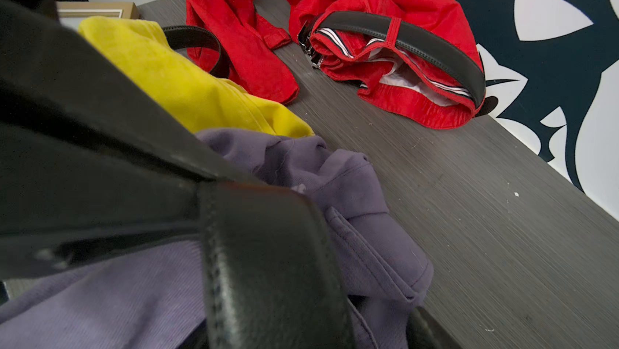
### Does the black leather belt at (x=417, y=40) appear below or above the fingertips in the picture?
above

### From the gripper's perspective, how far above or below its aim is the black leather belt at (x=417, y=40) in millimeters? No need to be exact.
up: 93

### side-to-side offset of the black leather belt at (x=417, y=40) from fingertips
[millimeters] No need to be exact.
right: 118

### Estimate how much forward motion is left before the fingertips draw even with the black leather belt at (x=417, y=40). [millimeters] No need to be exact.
293

